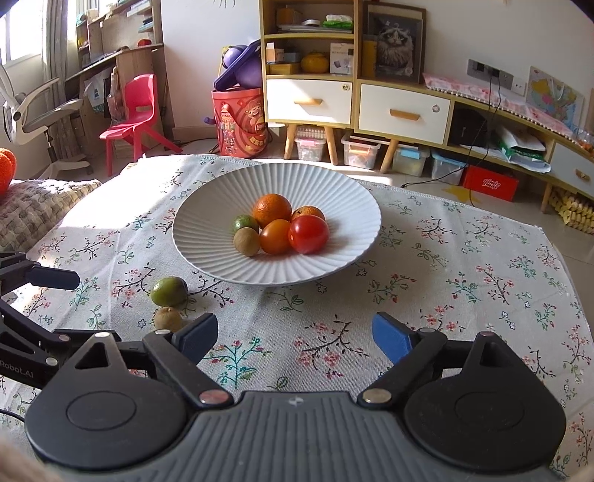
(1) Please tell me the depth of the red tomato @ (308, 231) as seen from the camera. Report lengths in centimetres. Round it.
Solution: About 24 centimetres.
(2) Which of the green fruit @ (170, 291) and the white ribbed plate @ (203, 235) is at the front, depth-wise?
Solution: The green fruit.
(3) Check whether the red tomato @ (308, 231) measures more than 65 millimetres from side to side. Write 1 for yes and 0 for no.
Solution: 0
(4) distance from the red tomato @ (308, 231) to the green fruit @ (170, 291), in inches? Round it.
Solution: About 5 inches.
